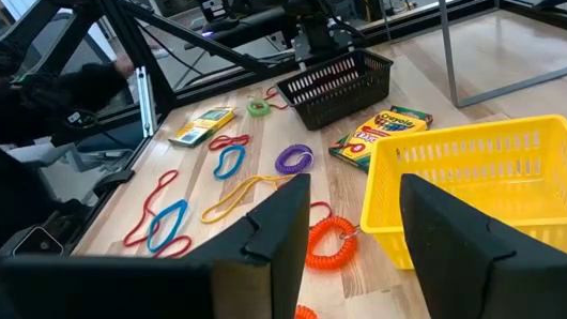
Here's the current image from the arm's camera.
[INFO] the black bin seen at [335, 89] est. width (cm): 14.7
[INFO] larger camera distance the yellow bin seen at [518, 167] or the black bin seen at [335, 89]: black bin
